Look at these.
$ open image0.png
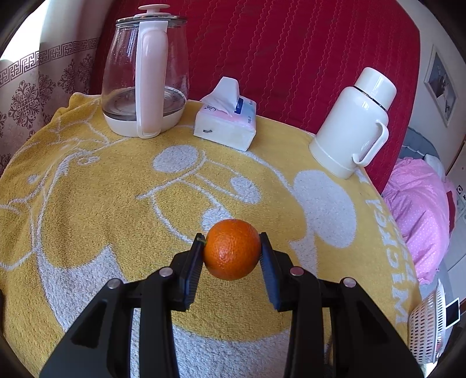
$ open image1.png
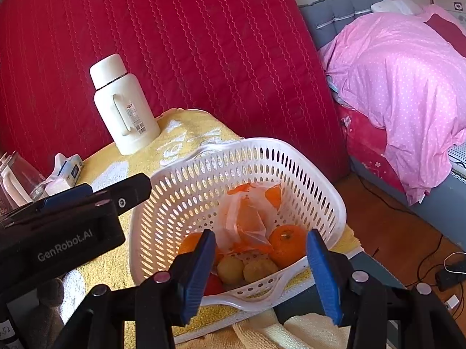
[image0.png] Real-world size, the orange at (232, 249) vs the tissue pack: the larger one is the tissue pack.
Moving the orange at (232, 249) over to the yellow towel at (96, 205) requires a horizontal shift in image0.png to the left.
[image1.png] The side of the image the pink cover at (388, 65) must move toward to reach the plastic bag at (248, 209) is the left.
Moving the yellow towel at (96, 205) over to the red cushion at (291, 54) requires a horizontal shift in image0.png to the right.
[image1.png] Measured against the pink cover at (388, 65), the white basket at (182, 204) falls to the left in the image.
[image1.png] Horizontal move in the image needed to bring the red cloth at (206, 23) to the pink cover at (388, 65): right.
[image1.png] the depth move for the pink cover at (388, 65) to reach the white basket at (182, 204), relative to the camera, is closer
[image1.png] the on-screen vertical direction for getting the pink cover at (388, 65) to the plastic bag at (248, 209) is down
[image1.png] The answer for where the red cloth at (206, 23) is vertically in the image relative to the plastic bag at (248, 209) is up.
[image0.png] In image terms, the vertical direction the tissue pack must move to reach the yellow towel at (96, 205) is down.
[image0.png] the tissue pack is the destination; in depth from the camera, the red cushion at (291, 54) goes closer
